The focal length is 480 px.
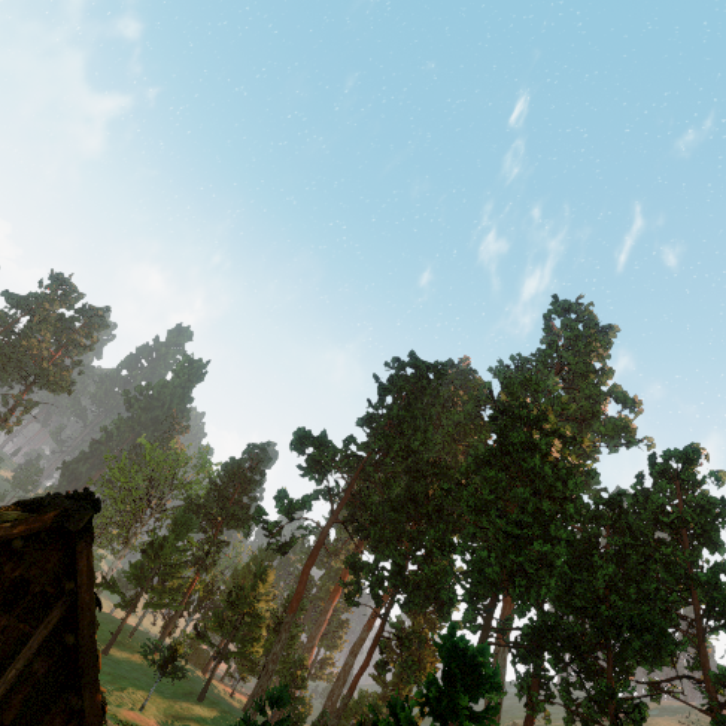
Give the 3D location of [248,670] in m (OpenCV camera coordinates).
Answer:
(-11.47, 30.39, 46.64)

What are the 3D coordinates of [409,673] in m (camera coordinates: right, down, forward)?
(3.07, 21.59, 33.76)

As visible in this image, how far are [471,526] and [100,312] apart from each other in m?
67.7

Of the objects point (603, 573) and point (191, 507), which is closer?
point (603, 573)

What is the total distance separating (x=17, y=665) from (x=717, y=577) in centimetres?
3286

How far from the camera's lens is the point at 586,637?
33131mm

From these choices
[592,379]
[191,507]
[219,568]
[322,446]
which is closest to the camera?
[322,446]

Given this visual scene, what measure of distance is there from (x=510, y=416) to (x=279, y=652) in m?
24.3

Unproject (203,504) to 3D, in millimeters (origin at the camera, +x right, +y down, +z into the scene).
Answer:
(-17695, 15694, 51401)

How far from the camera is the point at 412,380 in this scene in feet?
158

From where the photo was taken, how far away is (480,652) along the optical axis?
11.7 m

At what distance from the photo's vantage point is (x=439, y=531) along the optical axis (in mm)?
32139

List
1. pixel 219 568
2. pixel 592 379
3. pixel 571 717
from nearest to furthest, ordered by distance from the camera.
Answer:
pixel 571 717 < pixel 592 379 < pixel 219 568

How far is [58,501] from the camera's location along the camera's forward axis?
10.6m

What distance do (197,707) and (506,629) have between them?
24.5 m

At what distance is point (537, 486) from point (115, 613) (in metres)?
76.4

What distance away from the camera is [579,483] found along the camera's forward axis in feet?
110

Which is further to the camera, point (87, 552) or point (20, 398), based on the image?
point (20, 398)

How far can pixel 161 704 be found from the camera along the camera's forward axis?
3480 centimetres

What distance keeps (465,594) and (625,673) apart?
9.59 m

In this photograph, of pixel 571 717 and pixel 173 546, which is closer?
pixel 571 717

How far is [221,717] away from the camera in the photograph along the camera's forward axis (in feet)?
120

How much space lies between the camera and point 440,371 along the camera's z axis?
50087 millimetres
